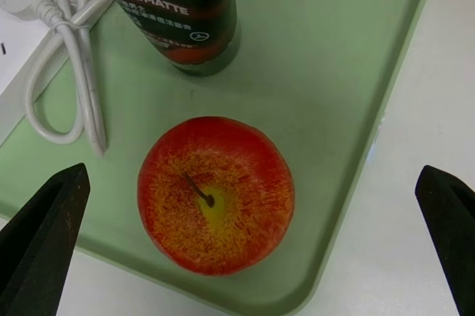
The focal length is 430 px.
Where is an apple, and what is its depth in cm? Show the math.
Position in the image: (214, 187)
Edges: (180, 125), (250, 265)
Apparent span = √((250 - 180)² + (265 - 125)²) = 157 px
Physical span ≈ 7.2 cm
Depth = focal length × physical span / apparent span = 430 × 7.2 / 157 = 19.7 cm
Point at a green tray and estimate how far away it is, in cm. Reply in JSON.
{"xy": [330, 8], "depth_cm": 24.9}
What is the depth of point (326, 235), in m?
0.25
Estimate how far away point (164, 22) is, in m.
0.20
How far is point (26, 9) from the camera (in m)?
0.24
